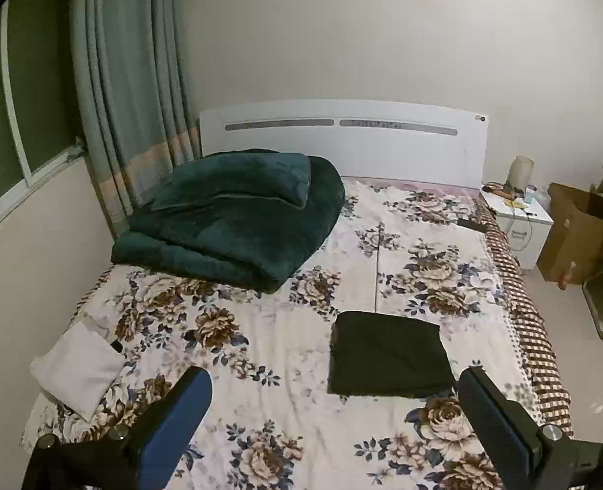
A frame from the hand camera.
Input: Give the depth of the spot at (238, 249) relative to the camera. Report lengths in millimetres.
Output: The depth is 964 mm.
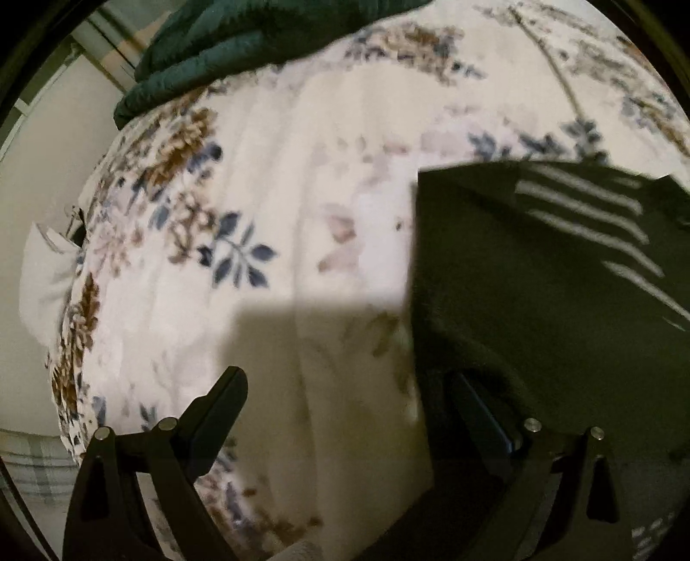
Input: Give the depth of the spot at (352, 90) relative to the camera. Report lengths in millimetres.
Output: The depth is 202 mm.
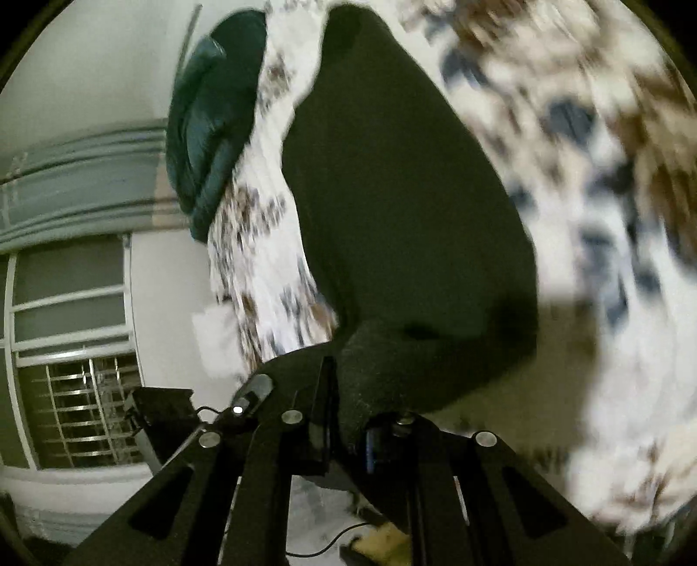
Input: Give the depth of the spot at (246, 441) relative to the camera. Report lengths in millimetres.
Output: The depth is 75 mm.
